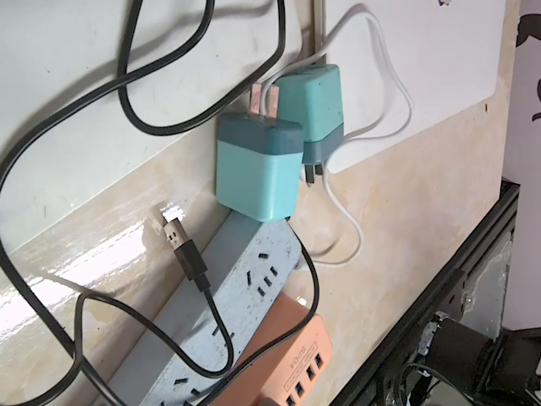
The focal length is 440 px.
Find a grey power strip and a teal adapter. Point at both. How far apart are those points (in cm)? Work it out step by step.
Grey power strip: pixel (253, 250), depth ≈ 22.8 cm
Teal adapter: pixel (258, 143), depth ≈ 20.9 cm
Offset in the image plane ≈ 5.1 cm
Depth offset = 22.8 - 20.9 = 1.9 cm
Distance = sqrt(offset in the image plane^2 + depth offset^2) = sqrt(5.1^2 + 1.9^2) = 5.4 cm
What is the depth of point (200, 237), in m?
0.23
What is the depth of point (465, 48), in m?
0.40
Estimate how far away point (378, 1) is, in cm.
28.6
